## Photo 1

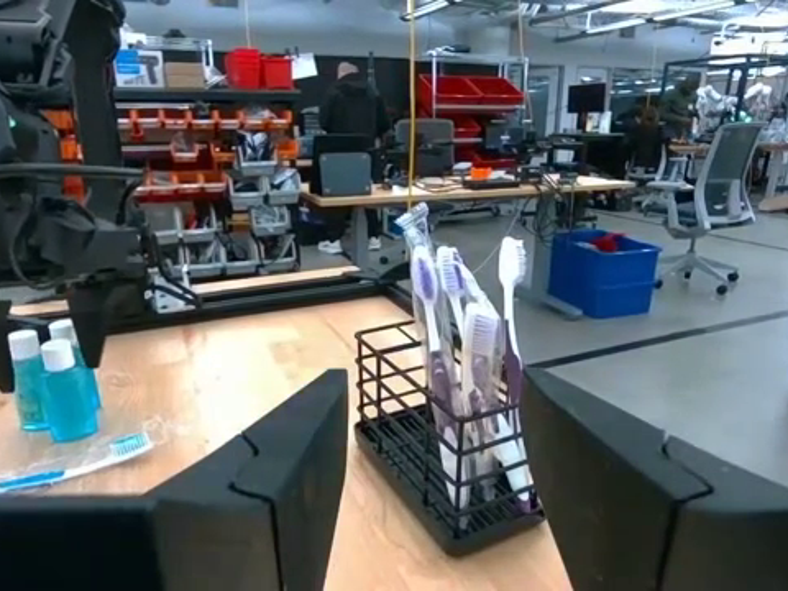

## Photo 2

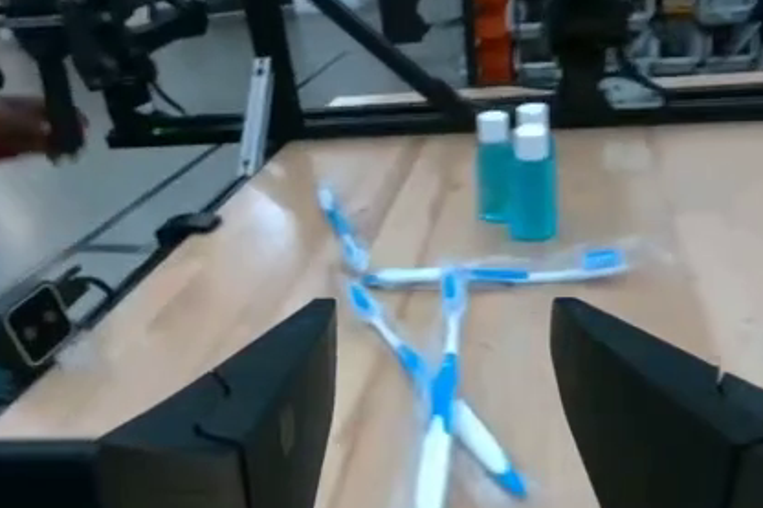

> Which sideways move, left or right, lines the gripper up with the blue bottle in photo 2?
right
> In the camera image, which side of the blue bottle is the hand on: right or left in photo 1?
right
